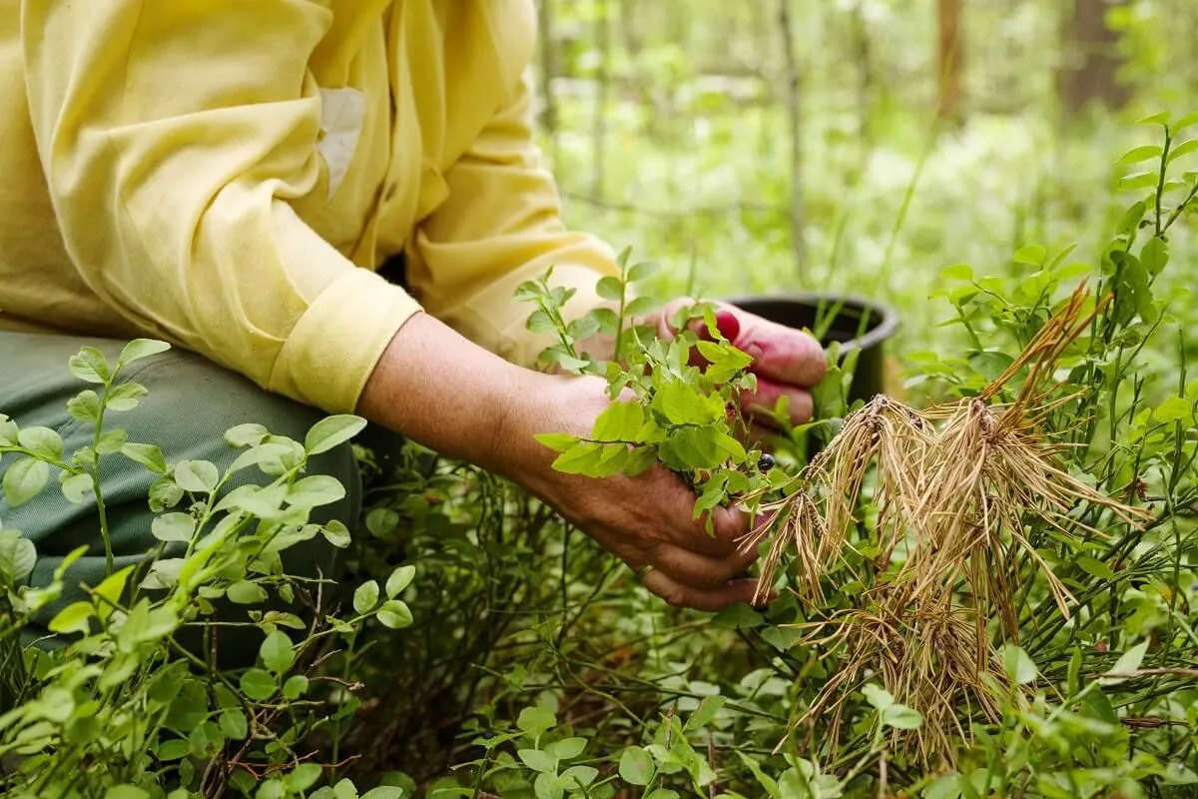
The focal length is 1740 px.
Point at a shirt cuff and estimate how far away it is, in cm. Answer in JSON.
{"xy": [341, 341], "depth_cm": 116.5}
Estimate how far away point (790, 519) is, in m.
1.06
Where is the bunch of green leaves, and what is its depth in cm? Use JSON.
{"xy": [653, 390], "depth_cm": 106.6}
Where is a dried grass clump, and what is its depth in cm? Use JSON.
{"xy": [936, 536], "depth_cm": 101.1}
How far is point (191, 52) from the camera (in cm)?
117.8
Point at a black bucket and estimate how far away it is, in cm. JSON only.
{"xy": [838, 330], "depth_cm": 194.1}
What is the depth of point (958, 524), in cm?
99.9
